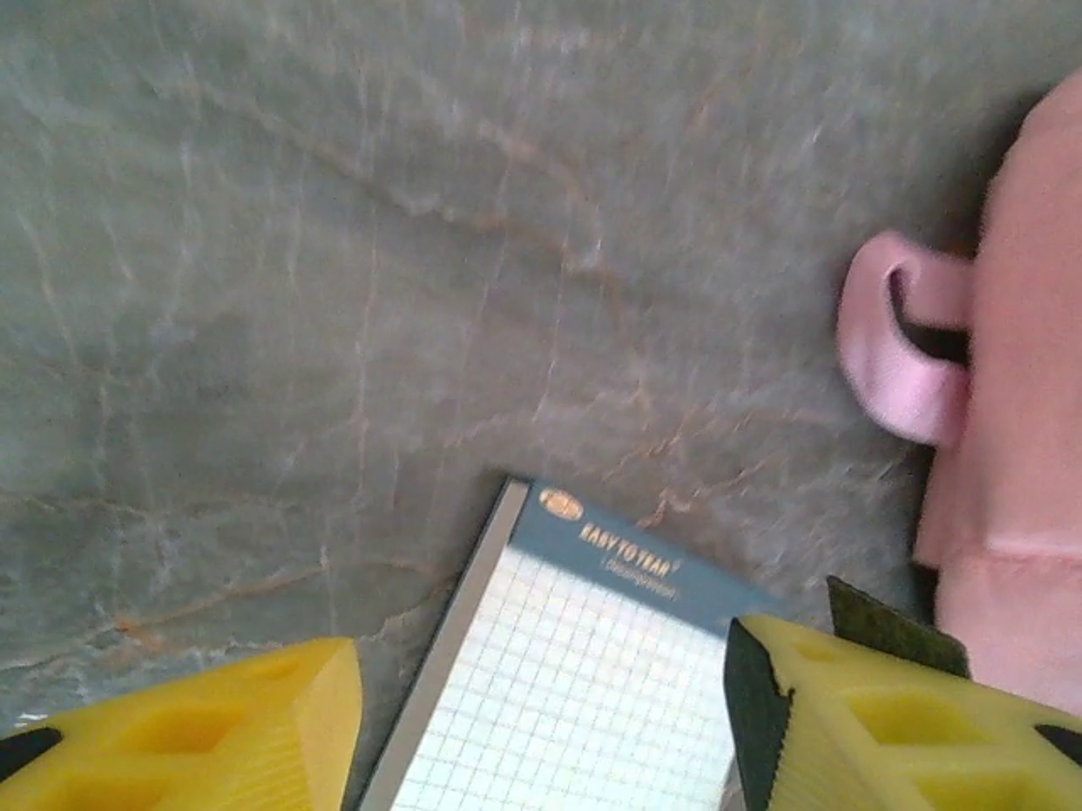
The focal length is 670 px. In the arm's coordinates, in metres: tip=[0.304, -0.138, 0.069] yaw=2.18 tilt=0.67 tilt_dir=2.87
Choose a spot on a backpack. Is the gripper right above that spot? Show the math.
Backpack: pixel (1032, 421)
Where the gripper would land: (402, 557)
Error right in the picture ≈ 0.166 m
Error up in the picture ≈ 0.025 m
Picture right, in the arm's axes = (cos(yaw), sin(yaw)) = (cos(2.18), sin(2.18)) = (-0.572, 0.820)
Picture up, in the arm's axes = (-sin(yaw), cos(yaw)) = (-0.820, -0.572)
Move = error right × picture right + error up × picture up = 0.166 × (-0.572, 0.820) + 0.025 × (-0.820, -0.572) = (-0.115, 0.122) m
New position = tip + move = (0.304, -0.138) + (-0.115, 0.122) = (0.189, -0.016) m
Distance to move = √((-0.115)² + 0.122²) = 0.168 m
Lined up (within 0.02 m)? 0.168 ≥ 0.02, so no
